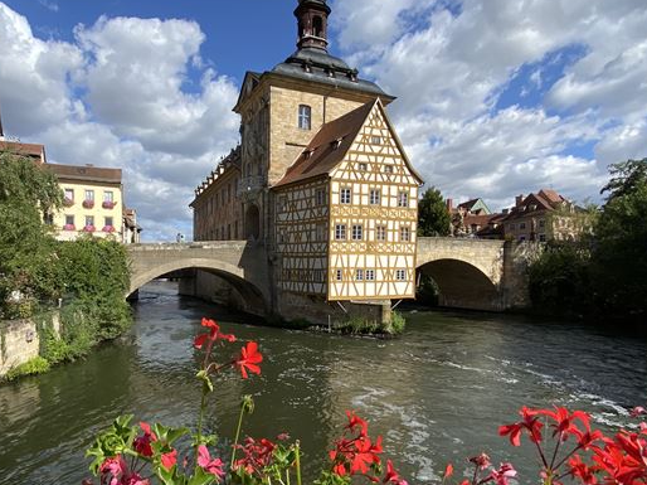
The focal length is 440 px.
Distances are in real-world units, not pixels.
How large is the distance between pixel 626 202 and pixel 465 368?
19.1m

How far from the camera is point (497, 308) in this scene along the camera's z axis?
105ft

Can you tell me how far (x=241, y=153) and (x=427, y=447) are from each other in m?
26.8

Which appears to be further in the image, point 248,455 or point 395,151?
point 395,151

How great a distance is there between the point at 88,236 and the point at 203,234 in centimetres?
3361

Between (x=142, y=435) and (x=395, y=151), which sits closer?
(x=142, y=435)

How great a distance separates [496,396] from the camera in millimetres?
11972

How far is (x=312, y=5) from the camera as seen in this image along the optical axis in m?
30.4

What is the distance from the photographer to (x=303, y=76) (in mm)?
26580

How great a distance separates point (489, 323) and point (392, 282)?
8.14 m

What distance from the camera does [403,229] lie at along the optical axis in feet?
72.9

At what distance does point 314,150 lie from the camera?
24.8 metres

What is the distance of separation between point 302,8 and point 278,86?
25.7 ft

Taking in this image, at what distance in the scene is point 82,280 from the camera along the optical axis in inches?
586

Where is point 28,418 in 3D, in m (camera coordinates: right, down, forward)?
(-6.06, 3.61, 8.11)

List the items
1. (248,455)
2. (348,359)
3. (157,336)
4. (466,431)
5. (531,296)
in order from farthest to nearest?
(531,296), (157,336), (348,359), (466,431), (248,455)

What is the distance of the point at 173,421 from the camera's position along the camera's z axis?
881cm

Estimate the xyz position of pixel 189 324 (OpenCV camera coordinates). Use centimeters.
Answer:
(-757, 460, 2381)

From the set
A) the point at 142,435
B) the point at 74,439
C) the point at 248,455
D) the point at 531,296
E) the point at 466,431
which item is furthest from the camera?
the point at 531,296

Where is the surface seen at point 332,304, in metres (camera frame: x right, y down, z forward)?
(0.32, 2.92, 20.76)

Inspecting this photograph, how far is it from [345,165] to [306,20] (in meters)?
15.0

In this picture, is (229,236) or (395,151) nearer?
(395,151)

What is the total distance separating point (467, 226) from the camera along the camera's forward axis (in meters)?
67.9
